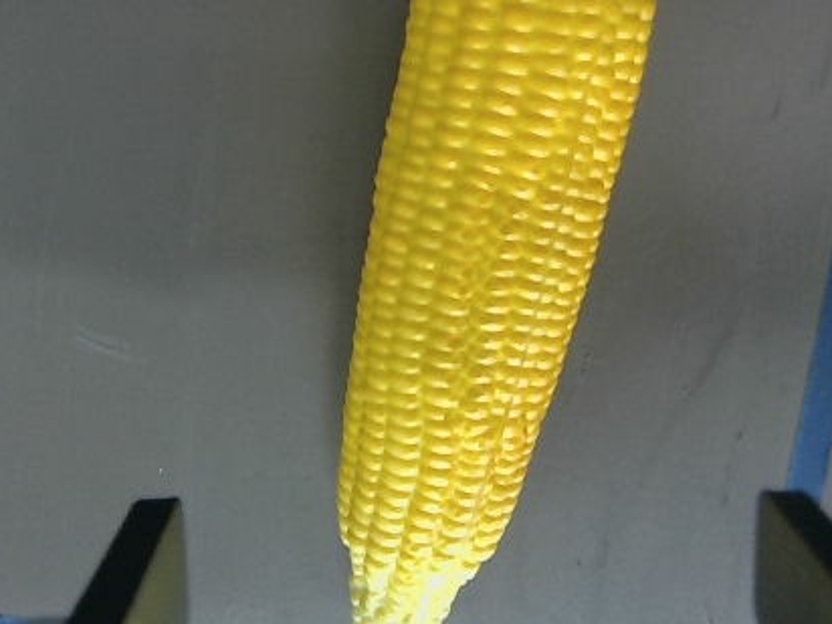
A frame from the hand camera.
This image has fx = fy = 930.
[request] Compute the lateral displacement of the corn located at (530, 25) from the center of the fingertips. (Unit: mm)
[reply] Roughly 15 millimeters to the right for the corn located at (530, 25).
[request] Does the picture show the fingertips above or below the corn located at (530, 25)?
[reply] The fingertips appear below the corn located at (530, 25) in the picture.
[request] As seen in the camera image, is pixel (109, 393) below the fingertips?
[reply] No.
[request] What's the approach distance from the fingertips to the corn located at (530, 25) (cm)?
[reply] Estimated 2.9 centimeters.
